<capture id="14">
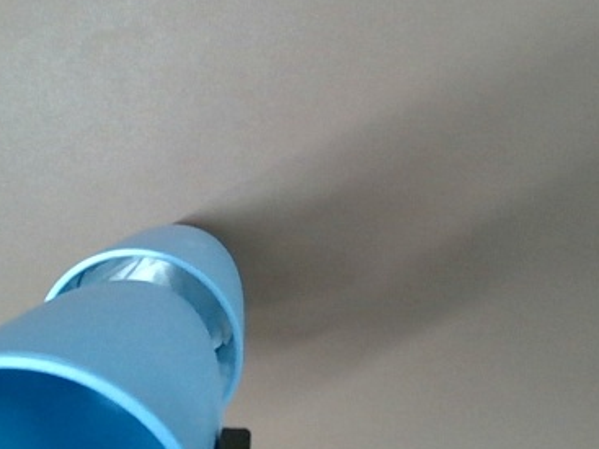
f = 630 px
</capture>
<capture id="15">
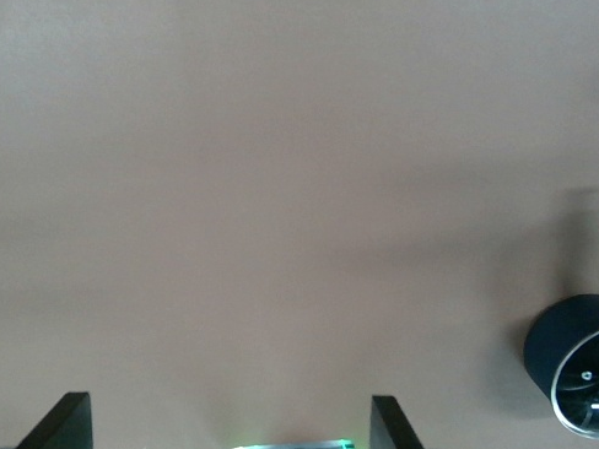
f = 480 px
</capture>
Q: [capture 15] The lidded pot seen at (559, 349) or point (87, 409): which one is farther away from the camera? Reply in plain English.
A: The lidded pot seen at (559, 349), I'd say.
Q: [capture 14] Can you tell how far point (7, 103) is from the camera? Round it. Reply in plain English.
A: Approximately 12in.
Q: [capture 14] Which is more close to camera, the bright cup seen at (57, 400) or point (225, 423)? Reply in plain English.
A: That would be the bright cup seen at (57, 400).
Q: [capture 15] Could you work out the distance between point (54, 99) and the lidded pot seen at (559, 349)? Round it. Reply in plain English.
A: Roughly 27in.
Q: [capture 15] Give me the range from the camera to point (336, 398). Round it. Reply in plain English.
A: That's 27in.
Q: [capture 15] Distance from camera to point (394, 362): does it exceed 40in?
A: no
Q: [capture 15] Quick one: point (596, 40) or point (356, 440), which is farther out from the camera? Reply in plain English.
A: It's point (356, 440).
